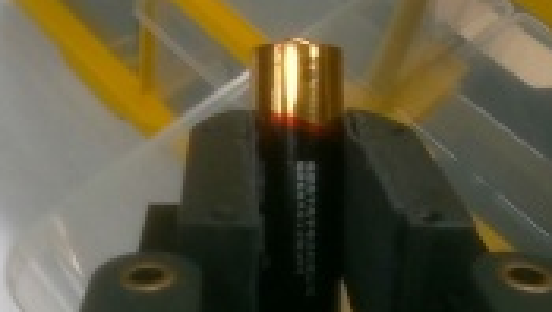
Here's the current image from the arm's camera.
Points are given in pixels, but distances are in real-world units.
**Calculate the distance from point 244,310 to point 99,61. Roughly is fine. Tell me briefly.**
Straight line: 32 centimeters.

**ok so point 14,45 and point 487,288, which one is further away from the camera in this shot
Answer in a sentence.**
Point 14,45 lies farther out.

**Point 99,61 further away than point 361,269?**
Yes.

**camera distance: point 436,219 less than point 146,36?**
Yes.

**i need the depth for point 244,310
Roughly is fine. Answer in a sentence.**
I'd say 8 centimeters.

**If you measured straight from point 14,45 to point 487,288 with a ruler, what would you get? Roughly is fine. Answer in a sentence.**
That's roughly 38 centimeters.

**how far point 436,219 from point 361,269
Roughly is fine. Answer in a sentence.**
I'd say 2 centimeters.

